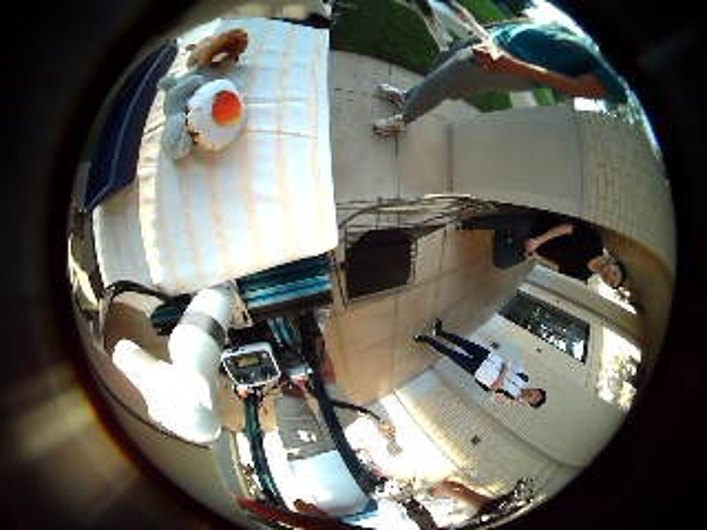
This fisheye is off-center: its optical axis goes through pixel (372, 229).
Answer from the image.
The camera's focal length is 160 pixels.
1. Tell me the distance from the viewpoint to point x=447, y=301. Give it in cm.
I'd estimate 201.8 cm.
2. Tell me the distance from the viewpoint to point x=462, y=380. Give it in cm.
I'd estimate 212.3 cm.
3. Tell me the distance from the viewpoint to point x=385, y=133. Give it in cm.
I'd estimate 101.4 cm.
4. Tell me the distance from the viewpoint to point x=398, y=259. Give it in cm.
I'd estimate 80.7 cm.
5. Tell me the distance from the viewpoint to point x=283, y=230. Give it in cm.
I'd estimate 28.8 cm.
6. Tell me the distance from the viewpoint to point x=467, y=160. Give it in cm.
I'd estimate 127.5 cm.
